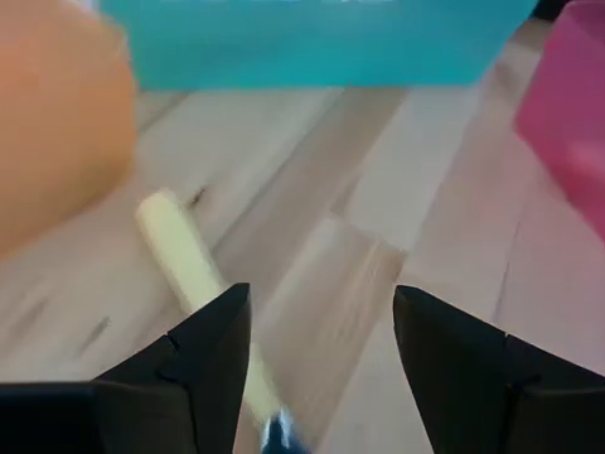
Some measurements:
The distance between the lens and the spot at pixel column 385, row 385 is 15.5 cm.
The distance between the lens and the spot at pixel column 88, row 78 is 15.0 cm.
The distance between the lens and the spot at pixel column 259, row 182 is 20.7 cm.
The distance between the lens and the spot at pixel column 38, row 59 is 23.1 cm.
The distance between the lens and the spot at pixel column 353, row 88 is 26.4 cm.
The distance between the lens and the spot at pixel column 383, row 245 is 19.4 cm.
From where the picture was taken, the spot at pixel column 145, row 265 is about 17.1 cm away.
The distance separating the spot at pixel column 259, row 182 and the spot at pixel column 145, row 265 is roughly 7.0 cm.
